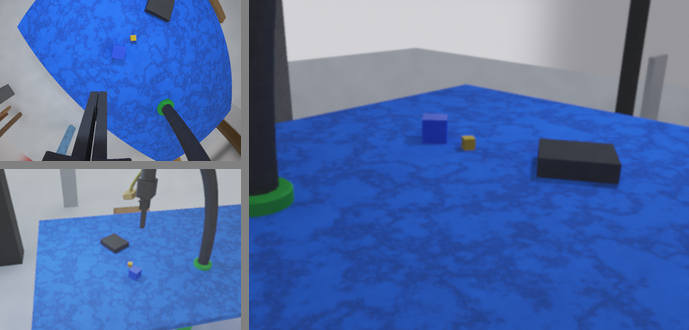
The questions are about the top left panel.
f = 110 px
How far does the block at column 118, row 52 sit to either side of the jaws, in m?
right 0.049 m
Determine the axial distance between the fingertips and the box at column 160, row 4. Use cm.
25.8 cm
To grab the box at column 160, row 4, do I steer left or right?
right
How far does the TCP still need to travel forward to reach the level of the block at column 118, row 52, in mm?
251 mm
